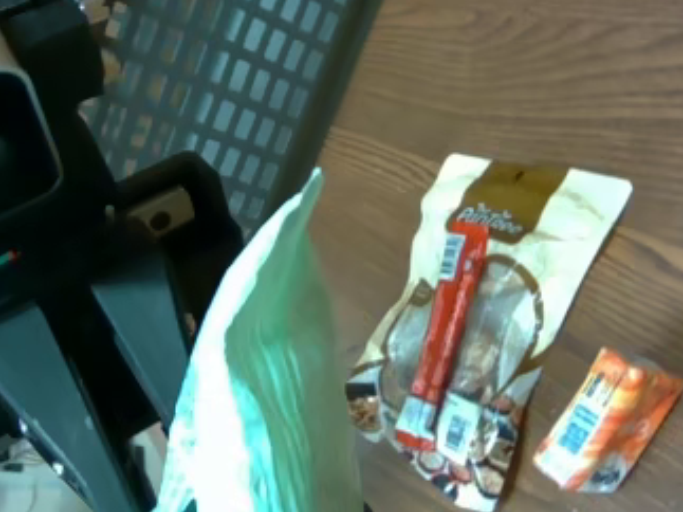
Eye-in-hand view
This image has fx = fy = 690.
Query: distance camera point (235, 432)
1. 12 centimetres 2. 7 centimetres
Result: 2
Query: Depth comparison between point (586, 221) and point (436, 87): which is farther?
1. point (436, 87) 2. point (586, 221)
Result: 1
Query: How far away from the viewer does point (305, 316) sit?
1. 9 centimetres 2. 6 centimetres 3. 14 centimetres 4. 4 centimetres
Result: 1
